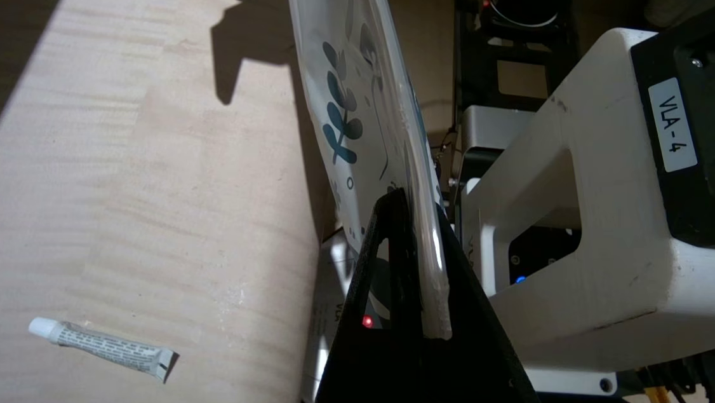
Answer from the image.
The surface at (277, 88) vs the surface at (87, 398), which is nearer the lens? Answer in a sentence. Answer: Comparing the surface at (277, 88) and the surface at (87, 398), the smaller distance from the camera belongs to the surface at (87, 398).
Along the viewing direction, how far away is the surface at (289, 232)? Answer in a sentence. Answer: From the viewpoint of this photo, the surface at (289, 232) is 10.5 inches away.
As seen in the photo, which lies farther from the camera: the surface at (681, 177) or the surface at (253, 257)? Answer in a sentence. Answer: Of the surface at (681, 177) and the surface at (253, 257), the more distant from the viewpoint is the surface at (253, 257).
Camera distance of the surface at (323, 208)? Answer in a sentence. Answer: Measured from the camera, the surface at (323, 208) is 11.1 inches away.
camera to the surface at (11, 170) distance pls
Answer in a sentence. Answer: The estimated depth of the surface at (11, 170) from the camera is 10.0 inches.
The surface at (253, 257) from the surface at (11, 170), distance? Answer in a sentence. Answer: Taking depth into account, the surface at (253, 257) and the surface at (11, 170) are 6.1 inches apart.
